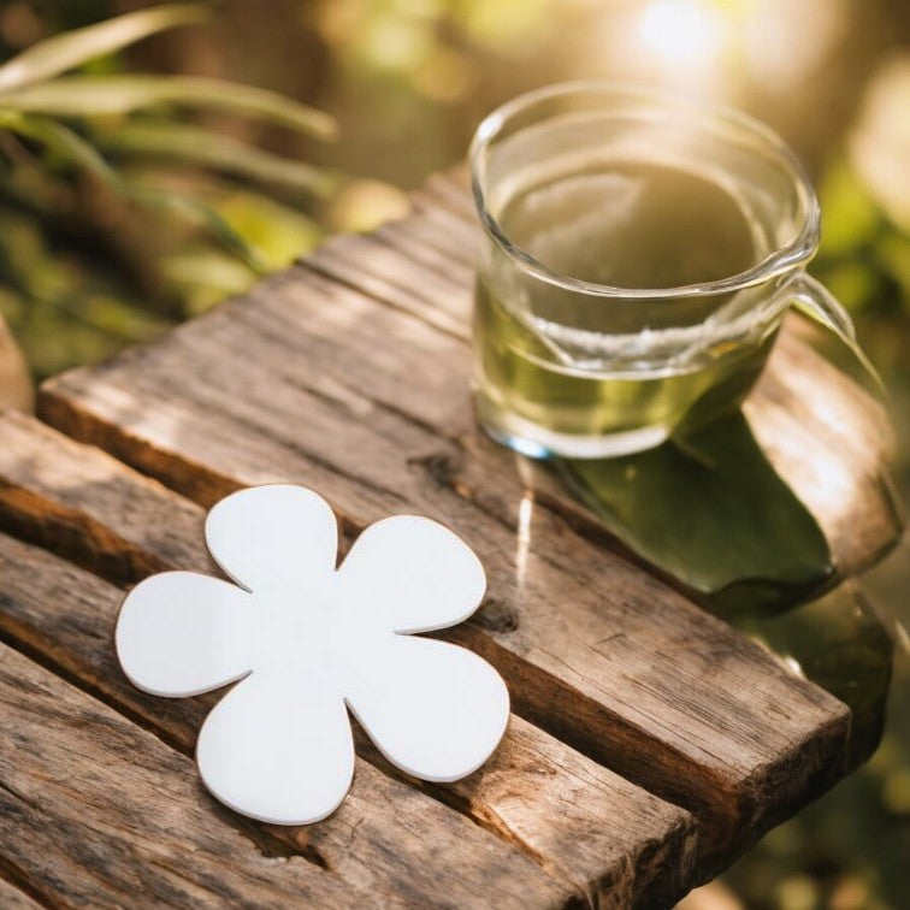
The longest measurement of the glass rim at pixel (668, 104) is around 9.5 cm.
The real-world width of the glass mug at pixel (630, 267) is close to 10.4 cm.
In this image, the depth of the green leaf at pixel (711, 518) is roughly 46.1 cm.
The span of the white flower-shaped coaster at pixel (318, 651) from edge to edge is 9.7 cm.
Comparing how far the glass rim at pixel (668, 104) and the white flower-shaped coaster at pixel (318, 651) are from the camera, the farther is the glass rim.
